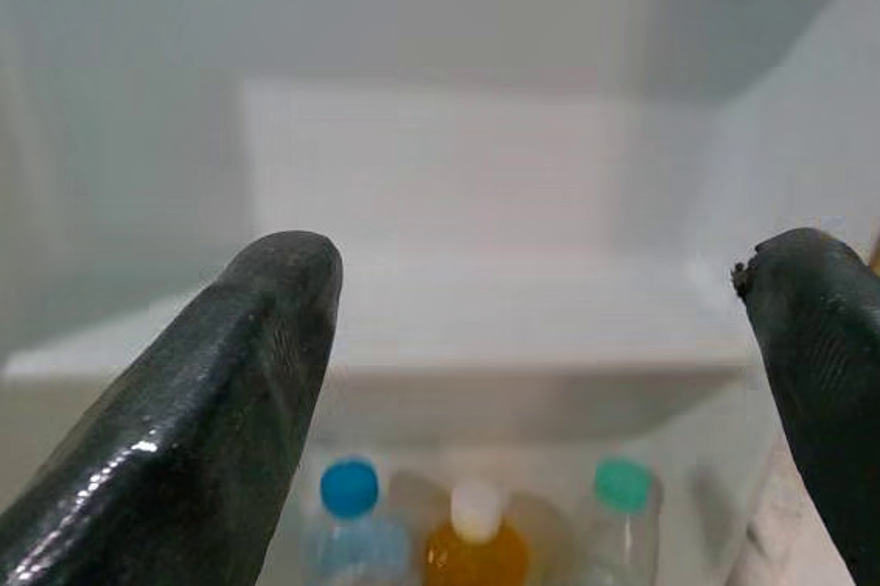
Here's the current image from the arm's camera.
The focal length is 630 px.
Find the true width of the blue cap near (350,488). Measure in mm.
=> 28
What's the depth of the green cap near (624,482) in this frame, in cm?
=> 33.7
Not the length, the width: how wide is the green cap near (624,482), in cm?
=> 2.9
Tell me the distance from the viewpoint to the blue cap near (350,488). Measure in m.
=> 0.312
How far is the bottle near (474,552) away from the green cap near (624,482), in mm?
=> 88
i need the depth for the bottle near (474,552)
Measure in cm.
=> 33.6
